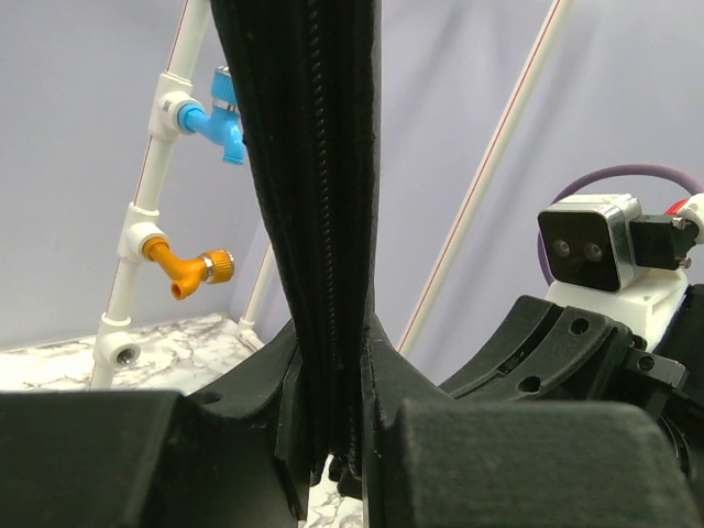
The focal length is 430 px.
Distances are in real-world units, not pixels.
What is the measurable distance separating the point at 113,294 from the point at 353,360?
52.1 cm

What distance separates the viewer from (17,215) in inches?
23.45

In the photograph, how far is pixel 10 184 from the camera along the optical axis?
571 mm

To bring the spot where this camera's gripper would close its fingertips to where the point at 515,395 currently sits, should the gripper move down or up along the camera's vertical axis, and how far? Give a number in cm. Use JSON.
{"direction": "down", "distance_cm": 2.9}

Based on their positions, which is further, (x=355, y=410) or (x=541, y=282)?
(x=541, y=282)

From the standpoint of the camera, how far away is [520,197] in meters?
0.732

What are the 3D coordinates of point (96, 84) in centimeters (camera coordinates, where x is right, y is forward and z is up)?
(-36.5, 60.1, 26.1)

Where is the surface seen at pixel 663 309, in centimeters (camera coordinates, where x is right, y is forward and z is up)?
(13.4, 18.5, -1.8)

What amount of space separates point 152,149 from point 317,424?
45.8cm

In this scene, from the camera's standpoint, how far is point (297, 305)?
82 mm

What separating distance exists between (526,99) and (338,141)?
2.017 feet

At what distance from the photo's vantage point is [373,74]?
6.1cm

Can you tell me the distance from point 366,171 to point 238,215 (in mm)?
916

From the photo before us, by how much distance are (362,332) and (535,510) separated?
6.3 cm

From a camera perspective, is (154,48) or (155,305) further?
(155,305)

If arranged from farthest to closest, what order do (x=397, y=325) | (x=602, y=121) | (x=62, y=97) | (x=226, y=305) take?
(x=226, y=305) → (x=397, y=325) → (x=602, y=121) → (x=62, y=97)

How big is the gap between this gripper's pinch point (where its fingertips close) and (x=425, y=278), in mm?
694

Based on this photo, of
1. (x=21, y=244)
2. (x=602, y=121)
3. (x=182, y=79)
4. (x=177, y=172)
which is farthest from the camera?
(x=177, y=172)

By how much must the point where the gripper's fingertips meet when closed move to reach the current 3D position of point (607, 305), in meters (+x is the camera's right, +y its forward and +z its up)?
(0.121, 0.044, 0.002)

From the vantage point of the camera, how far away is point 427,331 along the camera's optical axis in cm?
83.7

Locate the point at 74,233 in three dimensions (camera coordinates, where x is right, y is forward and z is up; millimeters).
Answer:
(-443, 672, 56)

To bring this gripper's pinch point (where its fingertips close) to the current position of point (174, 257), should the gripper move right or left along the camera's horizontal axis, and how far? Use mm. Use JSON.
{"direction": "left", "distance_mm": 190}

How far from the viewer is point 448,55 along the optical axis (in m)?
0.775

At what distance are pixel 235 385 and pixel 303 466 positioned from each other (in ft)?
0.099

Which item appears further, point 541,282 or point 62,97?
point 541,282

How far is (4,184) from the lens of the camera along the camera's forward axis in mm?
566

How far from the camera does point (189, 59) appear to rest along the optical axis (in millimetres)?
447
